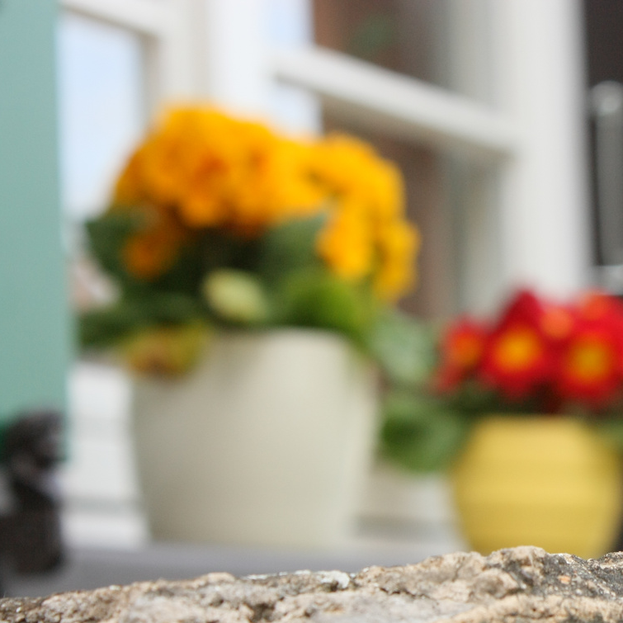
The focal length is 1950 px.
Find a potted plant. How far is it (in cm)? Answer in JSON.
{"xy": [252, 323], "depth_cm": 112.7}
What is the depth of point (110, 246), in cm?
113.7
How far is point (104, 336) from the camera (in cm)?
113.9
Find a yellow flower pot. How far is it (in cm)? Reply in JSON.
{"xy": [540, 485], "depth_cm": 125.3}
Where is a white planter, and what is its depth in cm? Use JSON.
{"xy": [257, 441], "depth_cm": 113.4}
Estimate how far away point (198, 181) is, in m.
1.107
